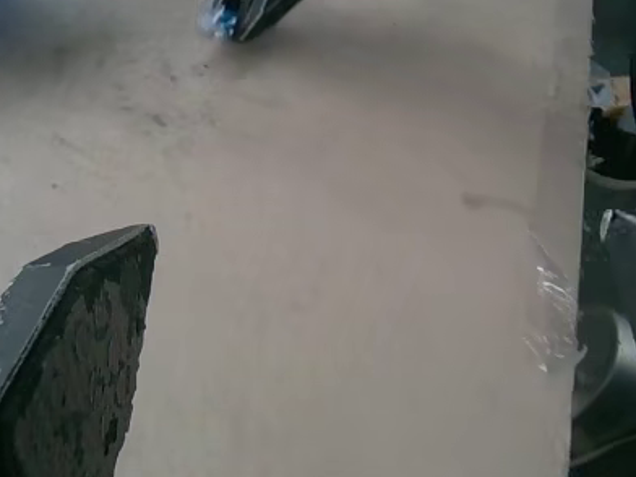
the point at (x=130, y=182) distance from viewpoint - 23.4 centimeters
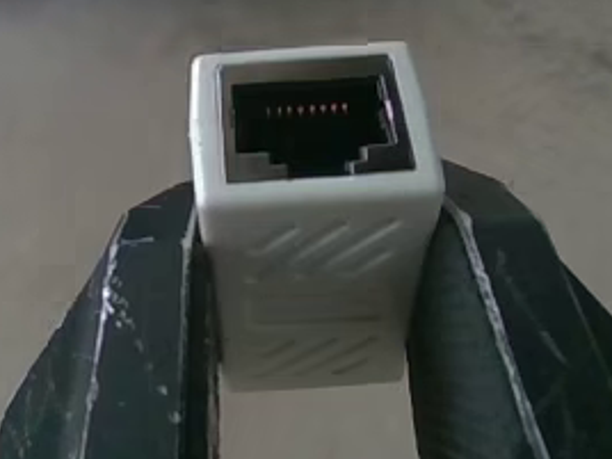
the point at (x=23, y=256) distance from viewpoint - 14.6 centimeters
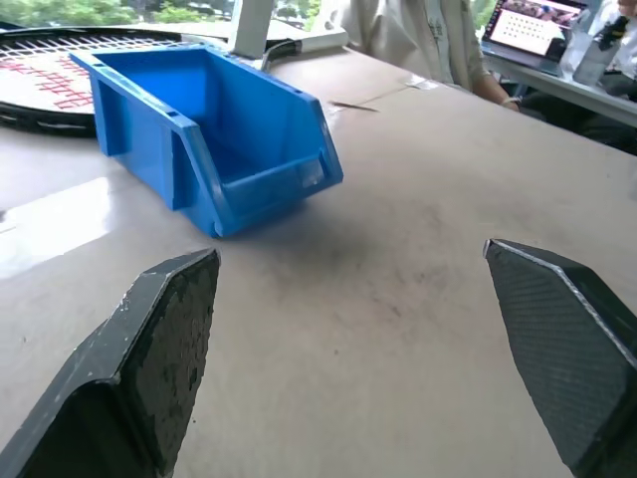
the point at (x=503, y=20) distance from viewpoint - 136.6 centimeters
